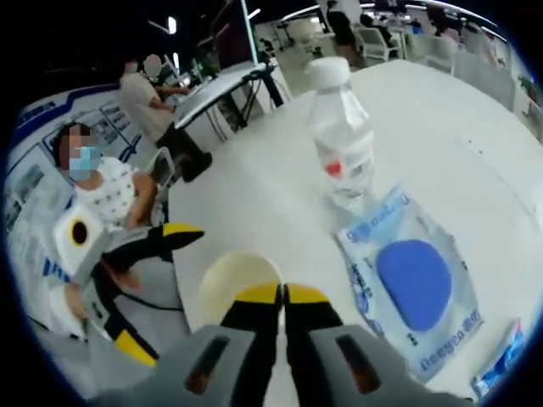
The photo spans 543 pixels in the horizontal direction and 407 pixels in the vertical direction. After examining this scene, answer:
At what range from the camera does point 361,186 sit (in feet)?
0.605

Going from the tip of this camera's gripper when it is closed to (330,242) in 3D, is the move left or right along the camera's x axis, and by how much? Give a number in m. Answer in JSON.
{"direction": "right", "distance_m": 0.051}

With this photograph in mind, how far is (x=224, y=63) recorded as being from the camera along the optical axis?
0.452m

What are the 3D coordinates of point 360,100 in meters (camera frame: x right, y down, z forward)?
(0.206, -0.270, 0.363)

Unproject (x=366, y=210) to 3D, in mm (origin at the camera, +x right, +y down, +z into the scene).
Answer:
(113, 6, 211)

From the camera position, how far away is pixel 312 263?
7.94 inches

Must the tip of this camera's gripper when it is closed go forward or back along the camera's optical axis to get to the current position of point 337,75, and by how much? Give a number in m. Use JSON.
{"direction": "back", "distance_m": 0.029}

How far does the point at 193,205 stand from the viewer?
355mm

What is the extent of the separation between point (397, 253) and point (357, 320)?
83 millimetres

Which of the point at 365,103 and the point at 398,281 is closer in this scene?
the point at 398,281

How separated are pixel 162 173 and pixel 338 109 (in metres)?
1.428

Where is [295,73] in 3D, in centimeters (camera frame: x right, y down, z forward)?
(35.3, -290.9, 309.5)

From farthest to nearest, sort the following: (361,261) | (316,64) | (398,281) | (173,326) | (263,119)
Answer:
(263,119)
(173,326)
(361,261)
(398,281)
(316,64)

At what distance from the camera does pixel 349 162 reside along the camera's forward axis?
150mm

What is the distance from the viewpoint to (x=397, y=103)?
311mm

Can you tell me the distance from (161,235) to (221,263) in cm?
8.6

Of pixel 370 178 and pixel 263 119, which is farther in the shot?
pixel 263 119

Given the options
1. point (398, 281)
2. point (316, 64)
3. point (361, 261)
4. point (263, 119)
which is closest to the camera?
point (316, 64)

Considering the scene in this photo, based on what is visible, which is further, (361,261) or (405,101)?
(405,101)

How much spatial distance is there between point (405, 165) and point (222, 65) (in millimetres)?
655

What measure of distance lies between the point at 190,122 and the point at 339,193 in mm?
350

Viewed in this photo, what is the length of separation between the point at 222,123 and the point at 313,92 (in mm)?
1379

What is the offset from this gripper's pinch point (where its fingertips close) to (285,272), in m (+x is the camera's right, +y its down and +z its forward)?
(-0.004, 0.026, 0.080)

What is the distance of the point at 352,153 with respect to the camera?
14.3 cm

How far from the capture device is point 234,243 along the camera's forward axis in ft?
0.848

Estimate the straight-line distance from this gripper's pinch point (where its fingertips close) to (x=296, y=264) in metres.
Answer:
0.082

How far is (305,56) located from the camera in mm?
3242
